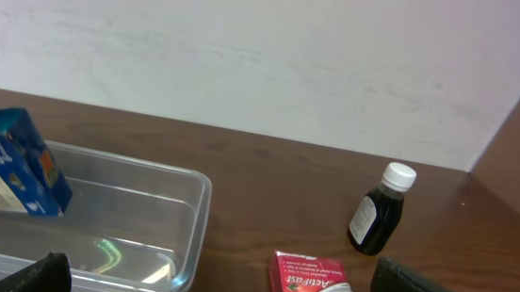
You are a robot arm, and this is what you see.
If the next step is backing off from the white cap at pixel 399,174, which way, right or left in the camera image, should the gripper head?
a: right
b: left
b

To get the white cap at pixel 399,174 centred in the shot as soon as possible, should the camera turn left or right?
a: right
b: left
a

